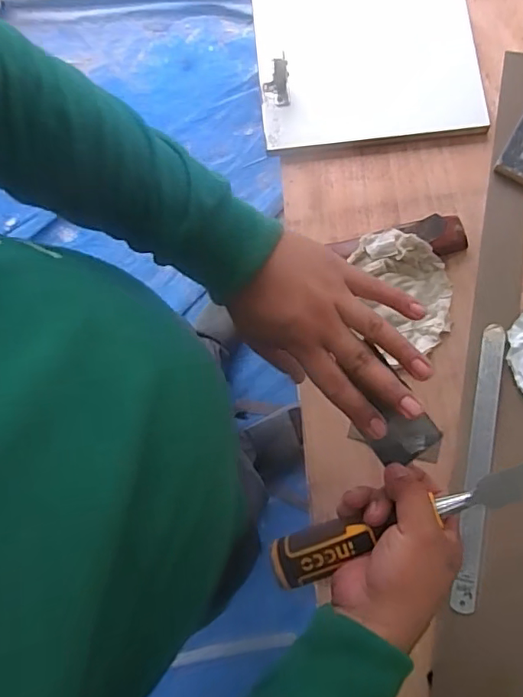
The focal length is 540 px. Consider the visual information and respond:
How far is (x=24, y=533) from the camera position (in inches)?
8.54

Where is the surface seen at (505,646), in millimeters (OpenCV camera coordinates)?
(282, 330, 611)

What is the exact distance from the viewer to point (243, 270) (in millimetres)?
383

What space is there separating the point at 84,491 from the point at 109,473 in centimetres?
1.7

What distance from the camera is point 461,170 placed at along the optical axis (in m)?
0.701

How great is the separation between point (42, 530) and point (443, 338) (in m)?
0.562

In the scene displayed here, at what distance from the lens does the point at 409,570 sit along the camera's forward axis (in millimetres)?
361

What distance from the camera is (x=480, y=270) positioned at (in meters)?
0.689

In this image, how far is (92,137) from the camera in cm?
34.3

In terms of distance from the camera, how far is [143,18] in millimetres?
1549

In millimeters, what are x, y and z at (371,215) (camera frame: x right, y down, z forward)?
(161, -191, 725)

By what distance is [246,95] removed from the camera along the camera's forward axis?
1452mm

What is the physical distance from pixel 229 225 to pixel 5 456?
0.663 ft

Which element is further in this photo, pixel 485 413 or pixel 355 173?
pixel 355 173

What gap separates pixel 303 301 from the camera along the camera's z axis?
1.240 ft

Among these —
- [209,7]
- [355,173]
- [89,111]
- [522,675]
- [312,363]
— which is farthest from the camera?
[209,7]

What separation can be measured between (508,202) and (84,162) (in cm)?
56.9

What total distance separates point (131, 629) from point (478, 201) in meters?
0.641

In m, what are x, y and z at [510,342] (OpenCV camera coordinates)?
(0.328, -0.011, 0.661)

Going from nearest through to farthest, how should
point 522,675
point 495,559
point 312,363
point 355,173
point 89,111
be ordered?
1. point 89,111
2. point 312,363
3. point 522,675
4. point 495,559
5. point 355,173

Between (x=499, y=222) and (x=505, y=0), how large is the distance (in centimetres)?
37.1

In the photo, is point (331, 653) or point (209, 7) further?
point (209, 7)

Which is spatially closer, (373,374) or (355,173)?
(373,374)
